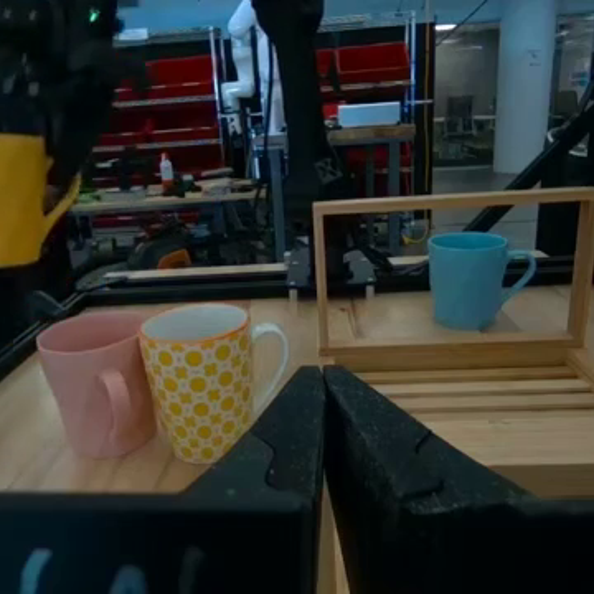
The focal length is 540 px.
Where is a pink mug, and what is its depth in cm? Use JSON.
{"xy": [91, 381], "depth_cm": 39.5}
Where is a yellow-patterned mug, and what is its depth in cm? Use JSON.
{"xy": [216, 363], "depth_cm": 37.6}
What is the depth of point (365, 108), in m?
2.904
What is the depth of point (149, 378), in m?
0.401
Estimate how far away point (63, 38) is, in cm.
41.5
